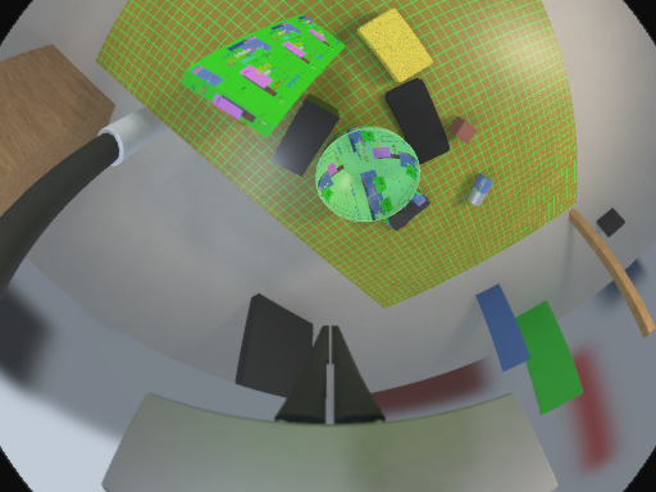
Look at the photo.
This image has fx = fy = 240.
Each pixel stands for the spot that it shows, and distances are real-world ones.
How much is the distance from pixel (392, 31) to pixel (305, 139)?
20.1 cm
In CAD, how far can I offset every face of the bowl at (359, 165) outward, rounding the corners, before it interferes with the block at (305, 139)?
0.6 cm
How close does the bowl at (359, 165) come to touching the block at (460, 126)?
8.9 cm
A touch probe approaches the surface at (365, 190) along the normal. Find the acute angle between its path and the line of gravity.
40°
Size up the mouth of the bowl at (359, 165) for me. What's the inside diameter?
15.6 cm
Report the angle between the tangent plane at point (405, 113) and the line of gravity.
90°
